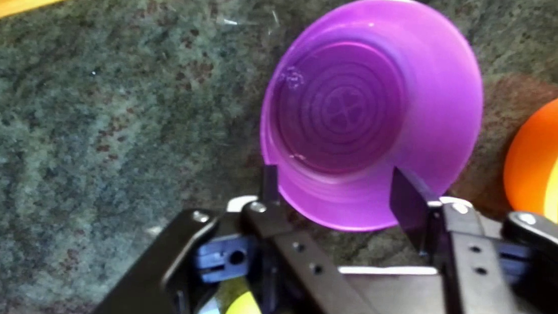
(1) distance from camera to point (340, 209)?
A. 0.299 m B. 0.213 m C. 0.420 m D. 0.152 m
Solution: B
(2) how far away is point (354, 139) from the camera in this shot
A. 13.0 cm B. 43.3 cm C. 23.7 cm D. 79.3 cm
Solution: C
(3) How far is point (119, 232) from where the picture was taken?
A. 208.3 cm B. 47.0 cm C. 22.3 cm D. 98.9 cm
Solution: C
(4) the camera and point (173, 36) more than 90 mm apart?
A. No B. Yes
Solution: B
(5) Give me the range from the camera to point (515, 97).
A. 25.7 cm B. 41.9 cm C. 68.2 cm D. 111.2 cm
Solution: A
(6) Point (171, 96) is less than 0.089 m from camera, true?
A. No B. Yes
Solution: A
